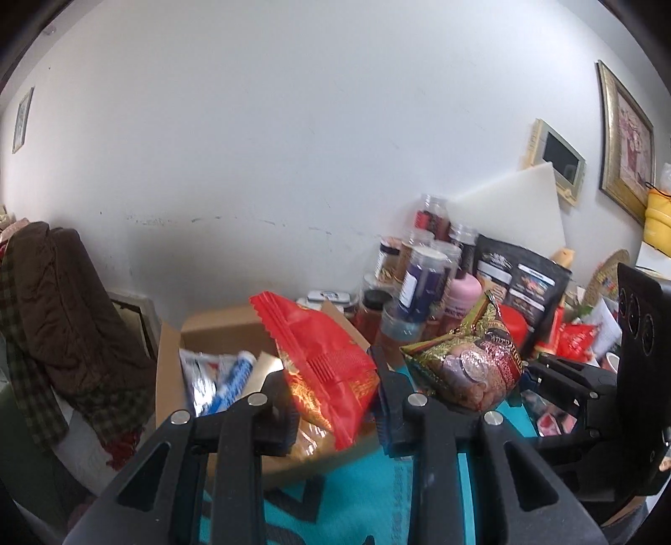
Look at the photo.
Q: Can you tell me whether the point at 131,323 or the point at 385,134 is closer to the camera?
A: The point at 385,134
Q: Depth reading at the point at 477,222? No need to be exact. Spell it out.
A: Twenty inches
Q: Checking: how far is the point at 239,110 from my camera right now? No need to be exact. Spell it out.
A: Eighteen inches
Q: Tell me the distance from the viewpoint to the point at 178,237. No need to be exact. Spell it out.
A: Twenty-four inches
